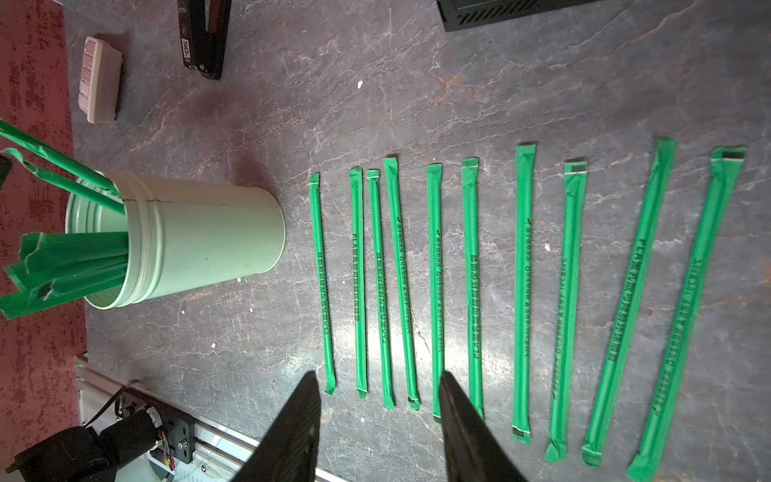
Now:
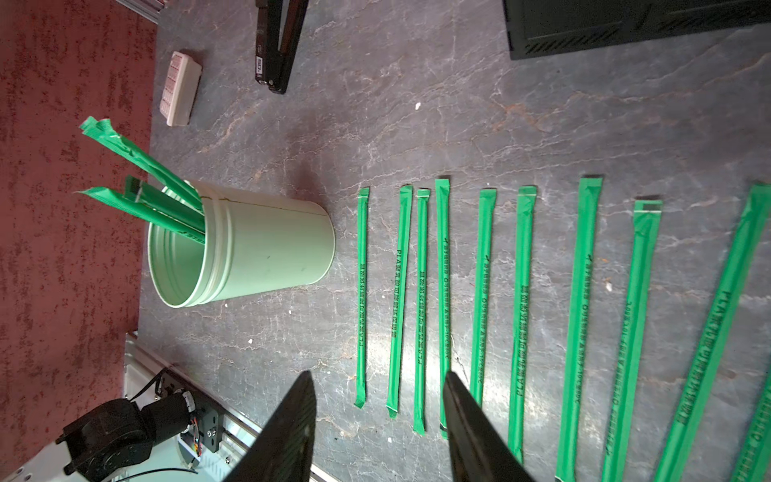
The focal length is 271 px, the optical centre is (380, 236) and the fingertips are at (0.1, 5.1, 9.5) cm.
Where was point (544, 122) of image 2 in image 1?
[481, 93]
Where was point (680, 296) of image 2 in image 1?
[606, 248]
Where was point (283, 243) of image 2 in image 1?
[229, 239]
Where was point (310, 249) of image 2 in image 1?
[256, 243]
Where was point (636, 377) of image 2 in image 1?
[574, 326]
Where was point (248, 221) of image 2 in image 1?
[181, 223]
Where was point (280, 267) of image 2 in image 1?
[221, 265]
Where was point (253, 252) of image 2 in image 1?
[189, 253]
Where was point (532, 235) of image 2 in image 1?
[477, 205]
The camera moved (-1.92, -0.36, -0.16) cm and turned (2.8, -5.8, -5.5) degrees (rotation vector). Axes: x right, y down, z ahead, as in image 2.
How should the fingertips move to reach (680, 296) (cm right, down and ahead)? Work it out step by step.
Same point in image 1: (606, 248)
Lens distortion: small
Corrected for the turn = (606, 248) rotated by (-2.8, 5.8, 5.5) degrees = (655, 288)
Shift in x = 655 - 680 = -25 px
Pixels from centre = 655 - 380 = 275 px
Depth = (focal length · move right - pixels from centre · move ahead) / shift = (271 · (-1.92) - 275 · (-0.16)) / (-25) = (-520.32 - (-44)) / (-25) = -476.32 / (-25) = 19.1 cm
Right of the camera ≈ 21.2 cm
Down from the camera ≈ 4.0 cm
From the fingertips = (right, down, depth) - fingertips = (21.2, 4.0, 19.1) - (0.1, 5.1, 9.5) = (21.1, -1.1, 9.6) cm
Would closing now pinch that exact spot? no
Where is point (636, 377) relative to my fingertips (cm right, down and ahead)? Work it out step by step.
Same point in image 1: (574, 326)
Lens distortion: small
Corrected for the turn = (574, 326) rotated by (-2.8, 5.8, 5.5) degrees = (612, 371)
Shift in x = 612 - 636 = -24 px
Pixels from centre = 612 - 380 = 232 px
Depth = (focal length · move right - pixels from centre · move ahead) / shift = (271 · (-1.92) - 232 · (-0.16)) / (-24) = (-520.32 - (-37.12)) / (-24) = -483.2 / (-24) = 20.1 cm
Right of the camera ≈ 19.1 cm
Down from the camera ≈ 9.8 cm
From the fingertips = (right, down, depth) - fingertips = (19.1, 9.8, 20.1) - (0.1, 5.1, 9.5) = (19.0, 4.7, 10.6) cm
Would closing now pinch that exact spot? no
